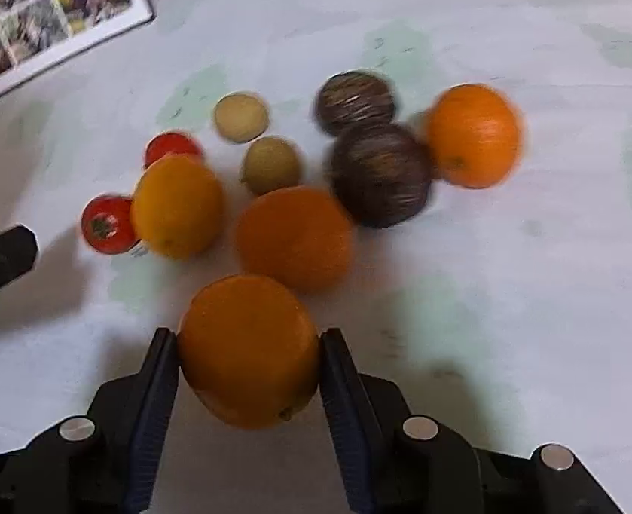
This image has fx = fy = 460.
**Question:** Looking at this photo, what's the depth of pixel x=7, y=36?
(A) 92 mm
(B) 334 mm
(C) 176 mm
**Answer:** (B)

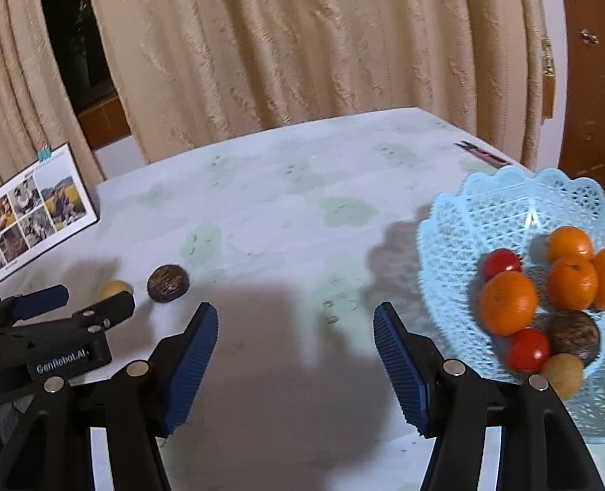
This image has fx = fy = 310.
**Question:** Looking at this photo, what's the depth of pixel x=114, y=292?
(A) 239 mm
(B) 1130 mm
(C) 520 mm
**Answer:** (A)

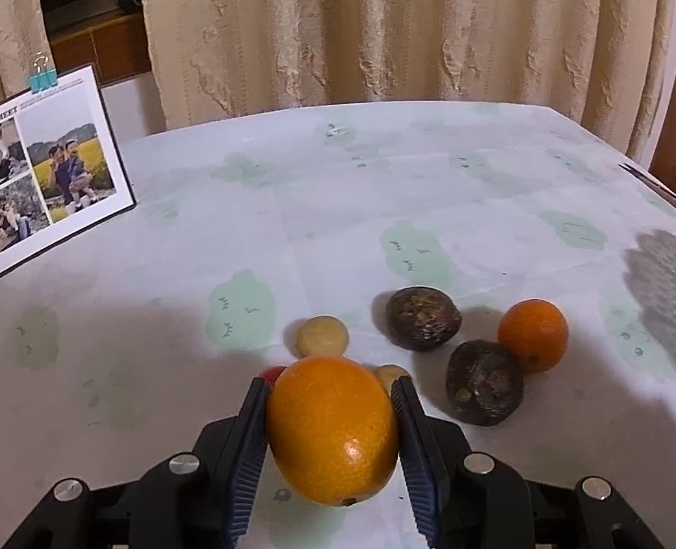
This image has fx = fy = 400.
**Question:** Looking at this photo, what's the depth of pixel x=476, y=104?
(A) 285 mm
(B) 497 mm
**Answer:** (B)

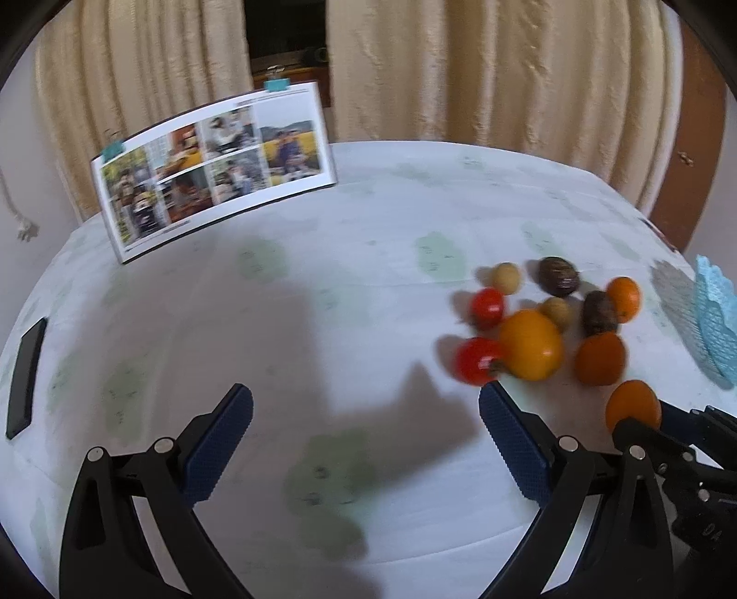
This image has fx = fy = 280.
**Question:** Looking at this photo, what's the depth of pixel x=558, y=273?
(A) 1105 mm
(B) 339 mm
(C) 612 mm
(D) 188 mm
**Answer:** (D)

